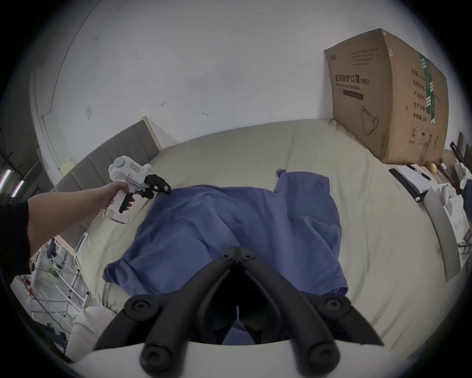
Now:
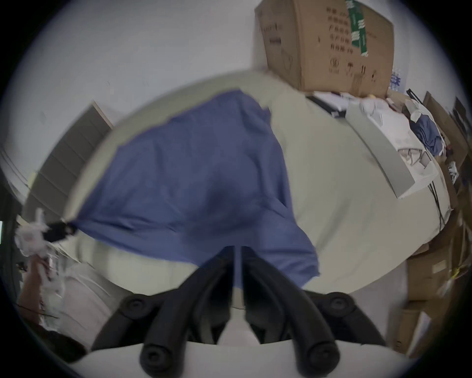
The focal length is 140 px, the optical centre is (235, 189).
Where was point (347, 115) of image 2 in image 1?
[425, 199]
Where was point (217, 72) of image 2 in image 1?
[283, 118]
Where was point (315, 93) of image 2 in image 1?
[398, 168]
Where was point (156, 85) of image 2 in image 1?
[216, 118]
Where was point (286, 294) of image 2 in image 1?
on the gripper
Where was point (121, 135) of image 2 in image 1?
[174, 167]
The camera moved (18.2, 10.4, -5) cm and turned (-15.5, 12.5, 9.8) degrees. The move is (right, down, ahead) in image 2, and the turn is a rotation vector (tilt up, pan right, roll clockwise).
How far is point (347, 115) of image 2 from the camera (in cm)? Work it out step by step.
In image 1: (425, 199)
Lens distortion: too large to triangulate
Depth by eye ≈ 28.6 cm
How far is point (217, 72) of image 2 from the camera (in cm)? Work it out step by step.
In image 1: (283, 118)
Lens distortion: too large to triangulate
Depth by eye ≈ 77.8 cm
